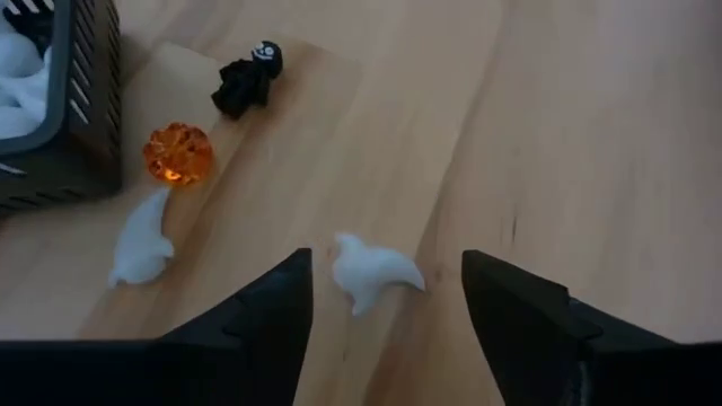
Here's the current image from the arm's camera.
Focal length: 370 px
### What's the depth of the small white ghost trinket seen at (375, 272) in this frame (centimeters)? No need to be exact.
13

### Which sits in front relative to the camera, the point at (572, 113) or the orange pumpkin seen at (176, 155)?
orange pumpkin seen at (176, 155)

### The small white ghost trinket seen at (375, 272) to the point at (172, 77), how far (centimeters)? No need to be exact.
12

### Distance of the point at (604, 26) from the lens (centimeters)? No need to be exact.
18

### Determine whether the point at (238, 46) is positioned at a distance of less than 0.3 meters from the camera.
yes

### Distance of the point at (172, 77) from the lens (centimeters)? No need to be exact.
15

